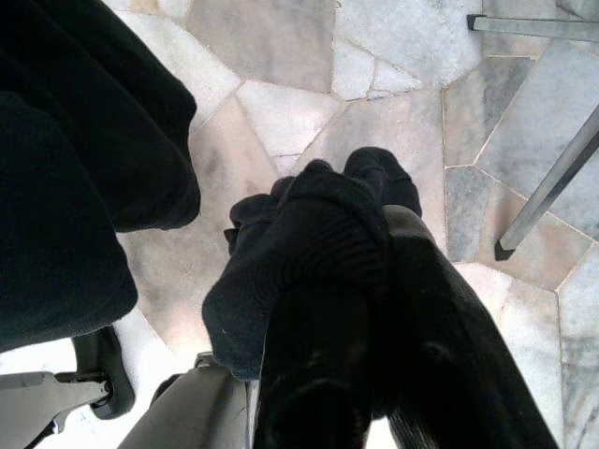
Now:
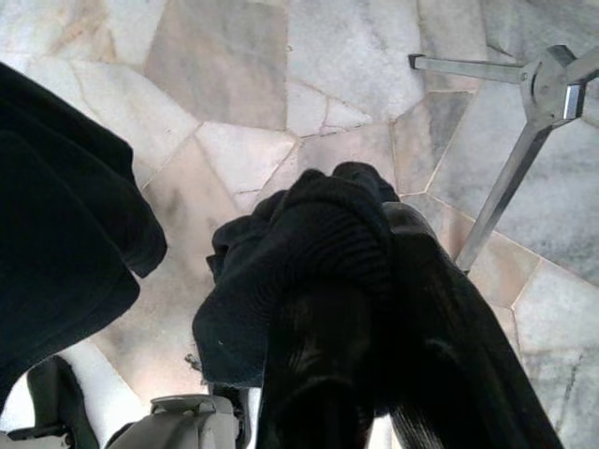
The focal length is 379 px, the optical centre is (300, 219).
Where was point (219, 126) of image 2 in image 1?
[261, 86]
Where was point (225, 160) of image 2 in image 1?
[266, 121]
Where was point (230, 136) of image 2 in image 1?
[272, 96]
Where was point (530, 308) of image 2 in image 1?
[576, 293]
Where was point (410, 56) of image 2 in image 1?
[469, 16]
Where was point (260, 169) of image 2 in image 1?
[302, 133]
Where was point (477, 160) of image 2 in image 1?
[533, 133]
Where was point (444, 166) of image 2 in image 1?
[496, 138]
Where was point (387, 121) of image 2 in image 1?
[439, 87]
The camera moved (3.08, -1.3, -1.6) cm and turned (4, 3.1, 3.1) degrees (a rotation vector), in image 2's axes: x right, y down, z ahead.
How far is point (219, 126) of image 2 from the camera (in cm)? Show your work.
In image 1: (261, 86)
Lens distortion: small
Without the rotation = (261, 86) rotated by (-4, -3.1, -3.1) degrees = (235, 117)
Shift in x = 235 - 219 = 16 px
Pixels from centre = 235 - 300 = -65 px
Depth = (focal length * move right - pixels from centre * move ahead) / shift = (379 * 3.08 - (-65) * (-1.6)) / 16 = (1167.32 - 104) / 16 = 1063.32 / 16 = 66.5 cm
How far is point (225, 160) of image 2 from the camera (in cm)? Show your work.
In image 1: (266, 121)
Lens distortion: small
Without the rotation = (266, 121) rotated by (-4, -3.1, -3.1) degrees = (241, 151)
Shift in x = 241 - 225 = 16 px
Pixels from centre = 241 - 300 = -59 px
Depth = (focal length * move right - pixels from centre * move ahead) / shift = (379 * 3.08 - (-59) * (-1.6)) / 16 = (1167.32 - 94.4) / 16 = 1072.92 / 16 = 67.1 cm
